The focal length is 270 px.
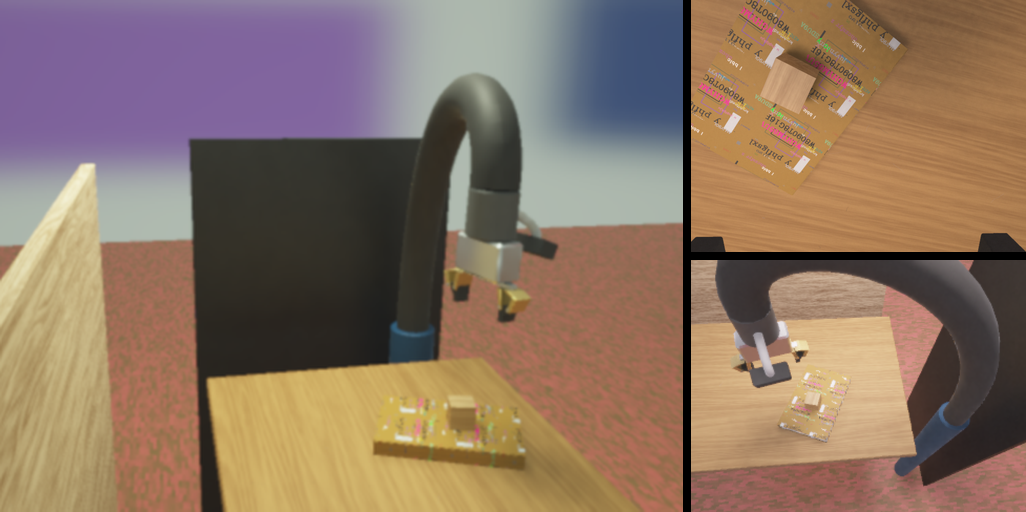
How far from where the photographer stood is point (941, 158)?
34.0 centimetres

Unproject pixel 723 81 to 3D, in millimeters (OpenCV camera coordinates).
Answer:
(-135, -44, 269)

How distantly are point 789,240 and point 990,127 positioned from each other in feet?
1.015

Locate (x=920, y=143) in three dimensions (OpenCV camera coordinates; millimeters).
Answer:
(77, 22, 331)

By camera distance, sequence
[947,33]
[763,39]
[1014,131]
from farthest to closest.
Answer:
[1014,131] > [947,33] > [763,39]

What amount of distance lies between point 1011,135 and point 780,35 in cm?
29.1

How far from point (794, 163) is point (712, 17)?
0.564 ft

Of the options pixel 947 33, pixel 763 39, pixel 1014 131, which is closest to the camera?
pixel 763 39

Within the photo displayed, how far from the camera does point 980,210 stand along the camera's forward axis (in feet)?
1.228

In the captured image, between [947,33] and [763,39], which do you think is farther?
[947,33]

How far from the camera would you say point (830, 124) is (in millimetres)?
291

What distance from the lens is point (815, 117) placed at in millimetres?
287

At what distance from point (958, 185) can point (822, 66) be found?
0.771 feet

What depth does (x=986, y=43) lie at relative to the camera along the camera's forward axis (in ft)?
0.947

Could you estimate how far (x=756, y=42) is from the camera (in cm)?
25.6

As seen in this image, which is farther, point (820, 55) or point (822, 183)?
point (822, 183)

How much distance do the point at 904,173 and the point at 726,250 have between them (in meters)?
0.276

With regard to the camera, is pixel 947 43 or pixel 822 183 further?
pixel 822 183

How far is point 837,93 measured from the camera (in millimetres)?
279

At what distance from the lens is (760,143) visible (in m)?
0.296

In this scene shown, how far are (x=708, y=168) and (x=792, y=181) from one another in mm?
109

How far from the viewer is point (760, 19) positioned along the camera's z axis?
0.816ft

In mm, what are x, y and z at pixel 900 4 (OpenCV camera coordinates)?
(43, -122, 270)
